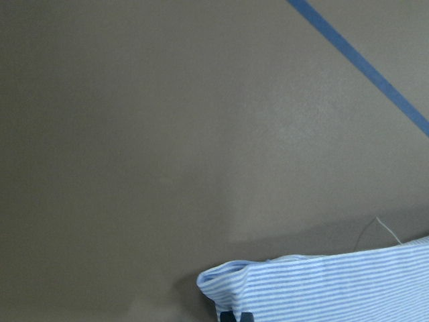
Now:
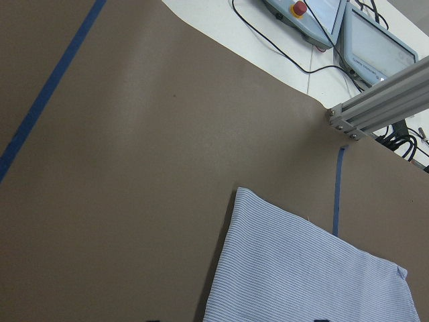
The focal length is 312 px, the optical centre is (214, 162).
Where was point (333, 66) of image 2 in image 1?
out of view
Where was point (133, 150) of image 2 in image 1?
out of view
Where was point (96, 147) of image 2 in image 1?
out of view
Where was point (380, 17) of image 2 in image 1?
out of view
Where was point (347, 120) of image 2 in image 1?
out of view
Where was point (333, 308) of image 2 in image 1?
out of view
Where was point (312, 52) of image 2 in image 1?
out of view
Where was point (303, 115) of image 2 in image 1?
out of view
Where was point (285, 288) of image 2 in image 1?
out of view
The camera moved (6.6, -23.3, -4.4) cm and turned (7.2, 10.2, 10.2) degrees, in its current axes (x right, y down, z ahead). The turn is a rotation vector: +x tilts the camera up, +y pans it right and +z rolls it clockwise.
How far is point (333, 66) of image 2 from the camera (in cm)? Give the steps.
Same point in image 1: out of view, so can't triangulate
Estimated depth ≈ 74.9 cm
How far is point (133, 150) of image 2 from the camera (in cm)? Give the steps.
Same point in image 1: out of view, so can't triangulate
Estimated depth ≈ 33.1 cm
